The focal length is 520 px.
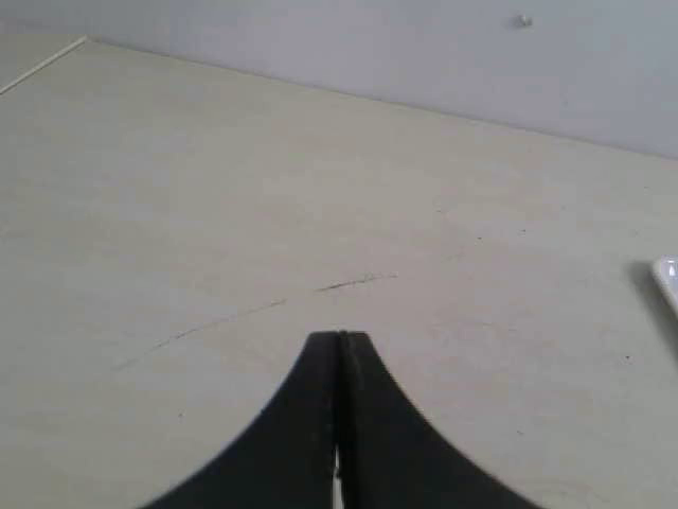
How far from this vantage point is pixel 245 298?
0.355 m

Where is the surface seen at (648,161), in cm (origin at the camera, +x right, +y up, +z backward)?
(38.2, 8.4, -64.6)

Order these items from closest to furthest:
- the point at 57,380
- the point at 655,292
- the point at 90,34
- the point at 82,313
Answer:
the point at 57,380 → the point at 82,313 → the point at 655,292 → the point at 90,34

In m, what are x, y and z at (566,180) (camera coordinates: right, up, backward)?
(0.249, 0.054, -0.572)

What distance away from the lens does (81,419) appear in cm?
27.0

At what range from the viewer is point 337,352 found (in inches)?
4.06

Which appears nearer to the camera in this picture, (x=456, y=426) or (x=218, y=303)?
(x=456, y=426)

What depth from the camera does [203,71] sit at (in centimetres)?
64.4

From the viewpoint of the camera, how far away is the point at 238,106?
0.583 metres

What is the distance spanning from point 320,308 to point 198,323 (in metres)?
0.082

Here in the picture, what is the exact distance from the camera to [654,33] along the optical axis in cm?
57.9

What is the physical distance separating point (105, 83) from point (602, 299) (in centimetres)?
53.5

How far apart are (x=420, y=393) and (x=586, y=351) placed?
13.6cm

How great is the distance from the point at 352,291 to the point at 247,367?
100 mm

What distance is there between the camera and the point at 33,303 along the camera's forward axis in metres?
0.323

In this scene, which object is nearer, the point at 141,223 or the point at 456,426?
the point at 456,426

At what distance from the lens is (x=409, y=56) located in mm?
629

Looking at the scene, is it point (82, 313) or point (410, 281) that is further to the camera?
point (410, 281)

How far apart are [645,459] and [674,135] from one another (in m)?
0.488

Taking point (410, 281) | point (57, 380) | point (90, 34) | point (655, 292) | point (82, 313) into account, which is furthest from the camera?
point (90, 34)

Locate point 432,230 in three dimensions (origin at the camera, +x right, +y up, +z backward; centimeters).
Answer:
(8.3, 0.0, -45.5)

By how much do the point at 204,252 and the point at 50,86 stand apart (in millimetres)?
306

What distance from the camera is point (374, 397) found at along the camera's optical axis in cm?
8.7
